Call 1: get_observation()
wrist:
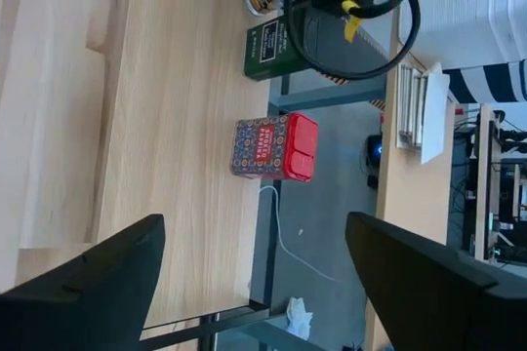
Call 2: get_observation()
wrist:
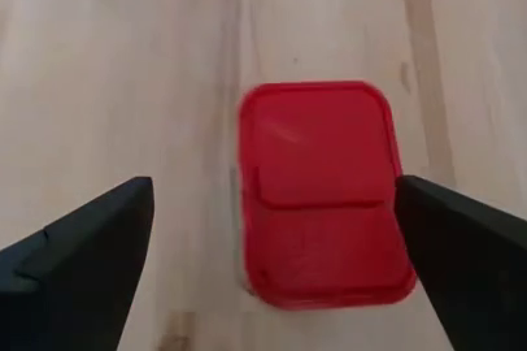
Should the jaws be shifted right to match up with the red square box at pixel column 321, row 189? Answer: yes
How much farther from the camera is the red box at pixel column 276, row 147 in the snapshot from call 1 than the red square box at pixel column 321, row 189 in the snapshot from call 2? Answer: 20.3 cm
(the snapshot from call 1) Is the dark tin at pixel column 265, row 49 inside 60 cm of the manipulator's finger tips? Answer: yes
